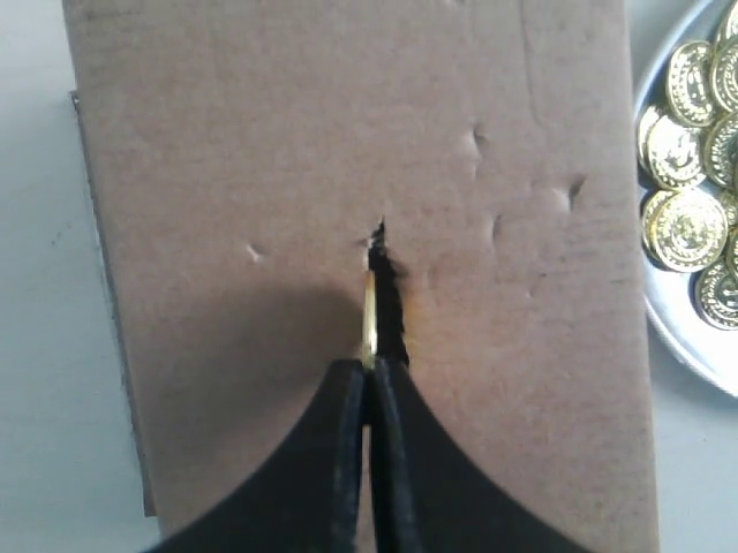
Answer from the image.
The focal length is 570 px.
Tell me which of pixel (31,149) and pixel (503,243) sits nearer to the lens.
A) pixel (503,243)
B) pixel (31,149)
A
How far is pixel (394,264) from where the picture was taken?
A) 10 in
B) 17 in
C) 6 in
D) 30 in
C
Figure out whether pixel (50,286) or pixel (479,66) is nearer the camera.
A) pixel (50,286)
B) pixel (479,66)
B
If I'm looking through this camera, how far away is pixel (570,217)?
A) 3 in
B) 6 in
B
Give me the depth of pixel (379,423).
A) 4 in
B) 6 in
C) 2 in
A
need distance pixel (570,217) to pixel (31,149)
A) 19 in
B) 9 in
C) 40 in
B
